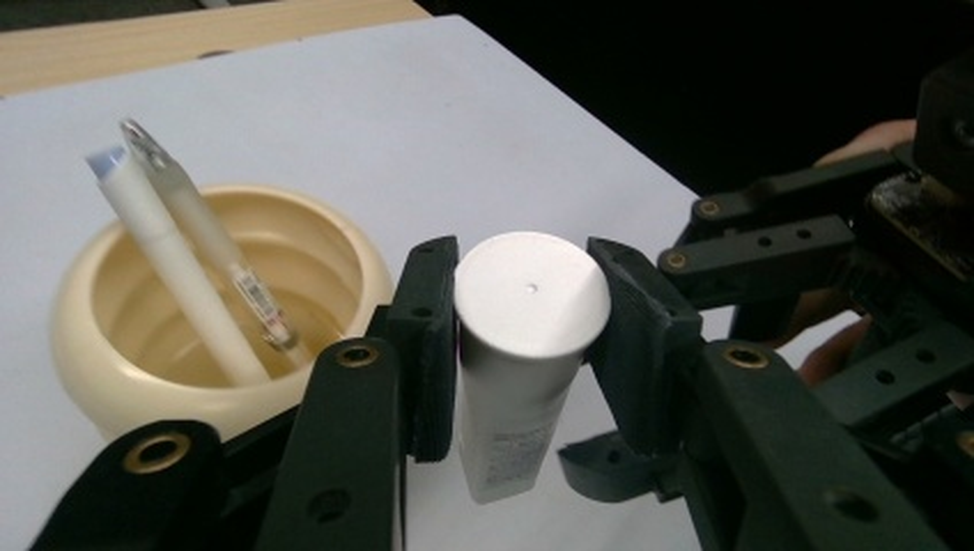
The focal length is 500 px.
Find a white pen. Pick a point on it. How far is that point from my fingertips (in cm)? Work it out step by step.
Where the fingertips would meet: at (532, 304), depth ~ 11.2 cm
White pen: at (127, 189), depth ~ 14.4 cm
Forward = object depth - fingertip depth = 14.4 - 11.2 = 3.2 cm
Right of the fingertips ~ -11.5 cm
Down from the fingertips ~ -3.2 cm
Straight-line distance = sqrt(forward**2 + right**2 + down**2) = sqrt(3.2**2 + (-11.5)**2 + (-3.2)**2) = 12.4 cm
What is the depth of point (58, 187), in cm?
26.5
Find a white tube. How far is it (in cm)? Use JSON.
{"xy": [531, 288], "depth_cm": 9.9}
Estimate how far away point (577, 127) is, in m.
0.453
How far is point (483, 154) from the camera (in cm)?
39.0
